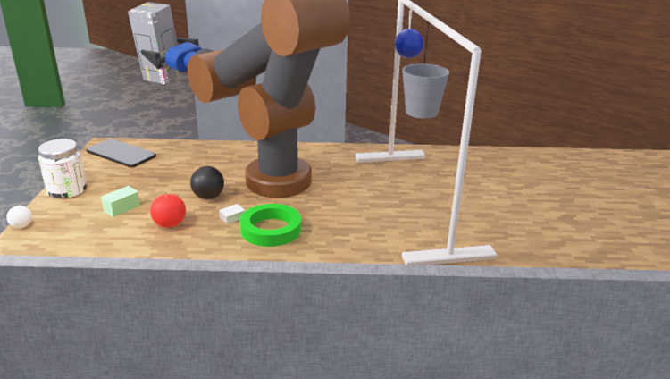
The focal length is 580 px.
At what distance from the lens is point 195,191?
1.140 metres

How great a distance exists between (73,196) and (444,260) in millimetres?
734

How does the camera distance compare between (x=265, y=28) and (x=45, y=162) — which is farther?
(x=45, y=162)

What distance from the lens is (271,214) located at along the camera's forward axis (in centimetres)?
110.2

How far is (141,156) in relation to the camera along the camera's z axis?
1317 millimetres

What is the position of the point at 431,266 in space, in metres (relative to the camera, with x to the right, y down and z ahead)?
(0.109, 0.087, 0.654)

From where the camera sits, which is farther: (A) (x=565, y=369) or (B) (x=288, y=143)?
(B) (x=288, y=143)

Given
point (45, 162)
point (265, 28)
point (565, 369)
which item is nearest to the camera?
point (565, 369)

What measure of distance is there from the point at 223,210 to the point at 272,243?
5.44 inches

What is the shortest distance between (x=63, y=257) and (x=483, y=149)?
101.8 cm

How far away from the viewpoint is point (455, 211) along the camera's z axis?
3.122ft

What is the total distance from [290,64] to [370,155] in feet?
1.222

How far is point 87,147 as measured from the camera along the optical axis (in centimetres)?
137.8

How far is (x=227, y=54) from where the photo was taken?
46.74 inches

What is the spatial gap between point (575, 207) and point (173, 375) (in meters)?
0.837

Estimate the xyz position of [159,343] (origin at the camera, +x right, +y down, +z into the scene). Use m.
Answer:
(-0.208, 0.182, 0.691)

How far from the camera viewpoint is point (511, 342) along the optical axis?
2.243 feet

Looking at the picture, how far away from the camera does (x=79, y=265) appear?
0.643 meters

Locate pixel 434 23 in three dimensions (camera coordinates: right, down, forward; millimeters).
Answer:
(168, -280, 982)

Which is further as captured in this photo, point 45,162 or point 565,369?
point 45,162

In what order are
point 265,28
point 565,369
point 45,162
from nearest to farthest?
1. point 565,369
2. point 265,28
3. point 45,162

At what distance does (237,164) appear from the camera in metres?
1.313

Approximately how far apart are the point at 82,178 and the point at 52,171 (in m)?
0.061
